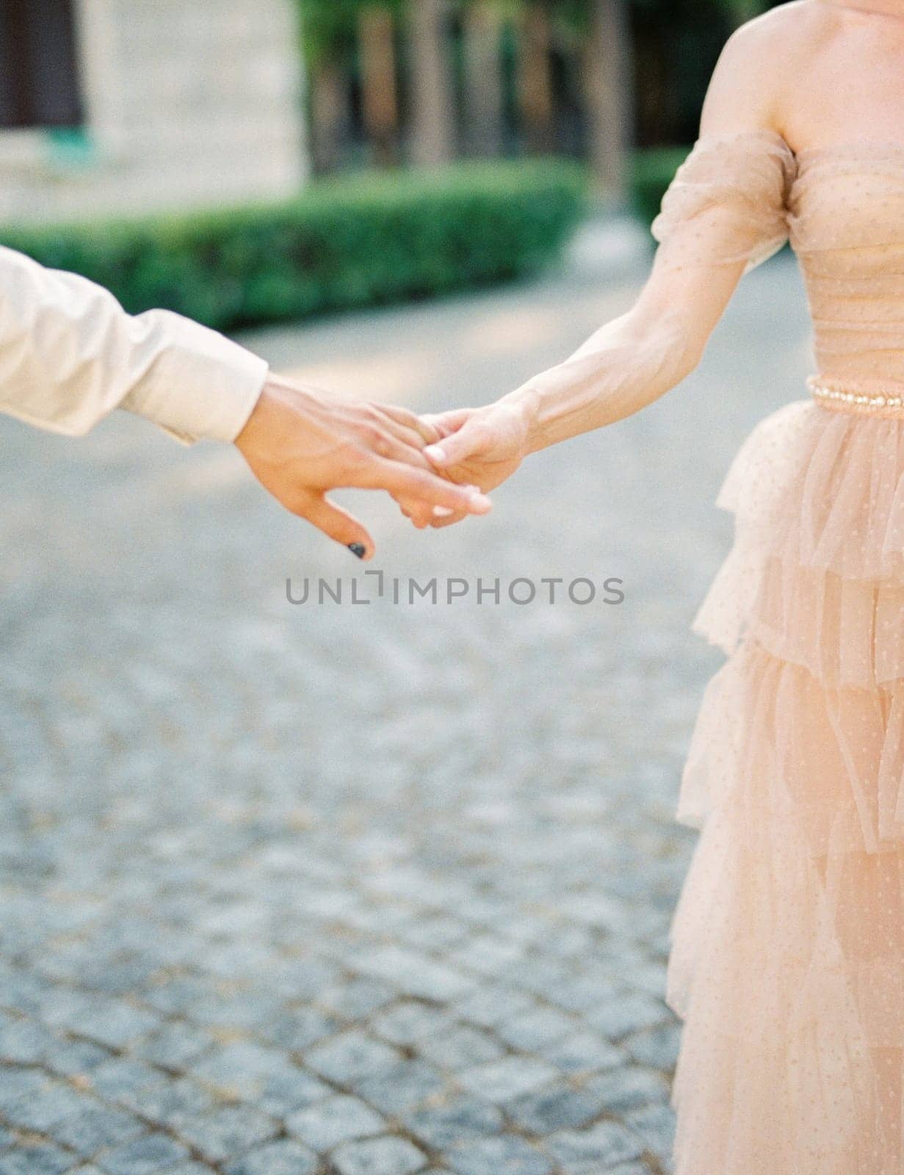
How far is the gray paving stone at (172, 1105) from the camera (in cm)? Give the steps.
Opposite edges: (139, 1104), (215, 1104)
True size ≈ 14.2 cm
Size in the image = 215 - 139 = 76 px
Focal length ≈ 1420 px
Depth = focal length · true size / size in the image = 1420 · 14.2 / 76 = 265.3 cm
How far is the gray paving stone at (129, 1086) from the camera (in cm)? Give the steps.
Opposite edges: (90, 1072), (168, 1092)
True size ≈ 15.6 cm
Size in the image = √((168 - 90)² + (1092 - 1072)²) = 81 px
Depth = focal length · true size / size in the image = 1420 · 15.6 / 81 = 273.5 cm
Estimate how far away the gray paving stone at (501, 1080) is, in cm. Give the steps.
Opposite edges: (457, 1086), (555, 1067)
True size ≈ 19.1 cm
Size in the image = √((555 - 457)² + (1086 - 1067)²) = 100 px
Depth = focal length · true size / size in the image = 1420 · 19.1 / 100 = 271.2 cm
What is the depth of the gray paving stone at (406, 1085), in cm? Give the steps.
Opposite edges: (356, 1089), (445, 1083)
True size ≈ 16.8 cm
Size in the image = √((445 - 356)² + (1089 - 1083)²) = 89 px
Depth = focal length · true size / size in the image = 1420 · 16.8 / 89 = 268.0 cm
